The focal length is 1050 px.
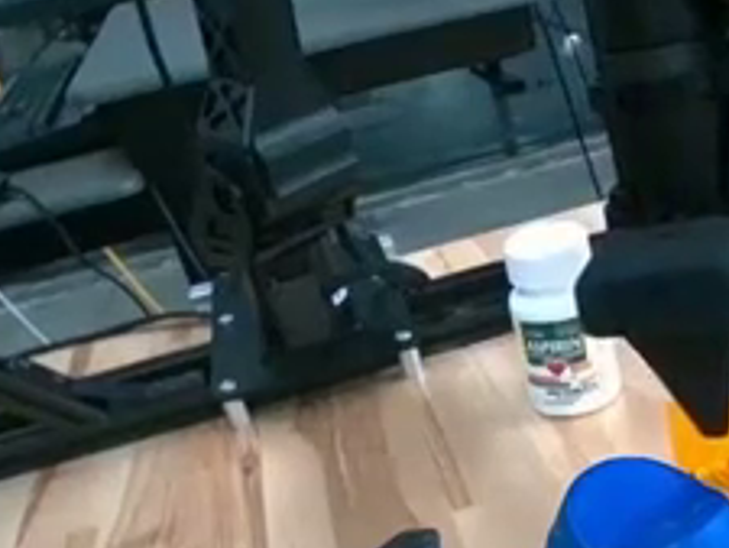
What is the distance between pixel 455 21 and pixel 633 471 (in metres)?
0.767

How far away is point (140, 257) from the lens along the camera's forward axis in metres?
0.974

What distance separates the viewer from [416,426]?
0.568m

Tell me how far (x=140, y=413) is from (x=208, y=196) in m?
0.131

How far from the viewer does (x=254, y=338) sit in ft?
2.203

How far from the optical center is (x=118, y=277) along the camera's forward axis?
0.927 meters

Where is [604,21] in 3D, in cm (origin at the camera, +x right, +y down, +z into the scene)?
(7.3, -7.6, 31.9)

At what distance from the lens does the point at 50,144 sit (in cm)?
104.9

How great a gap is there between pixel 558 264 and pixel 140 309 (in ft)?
1.374

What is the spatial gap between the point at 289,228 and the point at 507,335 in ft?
0.471

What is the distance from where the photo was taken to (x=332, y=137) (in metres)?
0.601

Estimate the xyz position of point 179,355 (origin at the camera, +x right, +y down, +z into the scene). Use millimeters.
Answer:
(-112, 53, 690)

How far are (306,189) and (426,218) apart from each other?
8.631ft

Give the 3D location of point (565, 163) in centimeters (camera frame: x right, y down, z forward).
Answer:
(66.5, -36.1, 343.4)

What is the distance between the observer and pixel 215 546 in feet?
1.677

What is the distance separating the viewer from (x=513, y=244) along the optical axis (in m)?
0.522

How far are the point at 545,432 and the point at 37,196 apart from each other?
59.9 centimetres

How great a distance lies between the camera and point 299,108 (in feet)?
1.939
